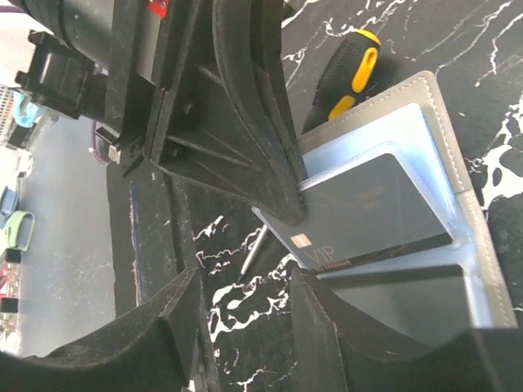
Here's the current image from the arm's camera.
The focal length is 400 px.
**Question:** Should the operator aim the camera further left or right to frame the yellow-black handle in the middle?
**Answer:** right

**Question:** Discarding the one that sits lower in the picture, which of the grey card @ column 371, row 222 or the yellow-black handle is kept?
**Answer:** the yellow-black handle

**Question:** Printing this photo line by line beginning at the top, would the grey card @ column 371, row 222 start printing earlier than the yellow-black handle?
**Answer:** no

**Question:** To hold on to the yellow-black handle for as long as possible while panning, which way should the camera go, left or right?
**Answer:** right

